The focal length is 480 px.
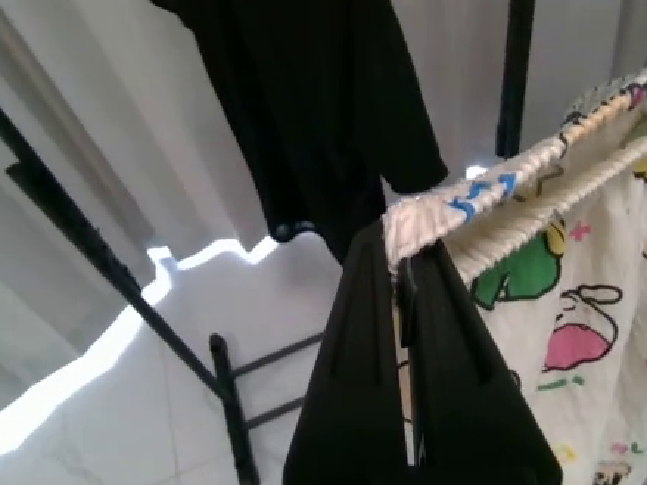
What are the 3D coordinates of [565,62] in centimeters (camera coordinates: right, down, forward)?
(65.9, -49.2, 128.5)

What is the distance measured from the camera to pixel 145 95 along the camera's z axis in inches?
41.25

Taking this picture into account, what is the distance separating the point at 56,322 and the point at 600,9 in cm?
165.4

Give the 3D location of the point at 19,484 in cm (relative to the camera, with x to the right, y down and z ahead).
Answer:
(-67.8, 54.2, 110.1)

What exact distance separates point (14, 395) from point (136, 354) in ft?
1.019

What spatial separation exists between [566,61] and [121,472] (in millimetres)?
1513

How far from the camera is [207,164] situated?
119.8 cm

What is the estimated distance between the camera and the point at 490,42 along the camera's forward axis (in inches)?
45.95

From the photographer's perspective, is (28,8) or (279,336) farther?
(279,336)

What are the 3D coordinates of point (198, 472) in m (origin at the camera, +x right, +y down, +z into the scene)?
(-0.272, 0.501, 1.054)

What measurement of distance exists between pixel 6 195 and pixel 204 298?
20.17 inches

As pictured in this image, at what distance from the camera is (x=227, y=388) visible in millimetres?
1140

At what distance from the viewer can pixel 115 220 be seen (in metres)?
1.243

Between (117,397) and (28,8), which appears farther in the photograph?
(117,397)

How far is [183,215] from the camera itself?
1288mm

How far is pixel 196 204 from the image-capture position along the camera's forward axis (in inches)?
50.18

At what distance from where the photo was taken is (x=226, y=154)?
1191 mm

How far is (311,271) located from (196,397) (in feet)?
1.413

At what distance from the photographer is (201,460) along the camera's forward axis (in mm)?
1069

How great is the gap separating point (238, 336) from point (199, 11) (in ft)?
2.749

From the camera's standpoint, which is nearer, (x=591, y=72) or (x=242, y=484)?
(x=242, y=484)
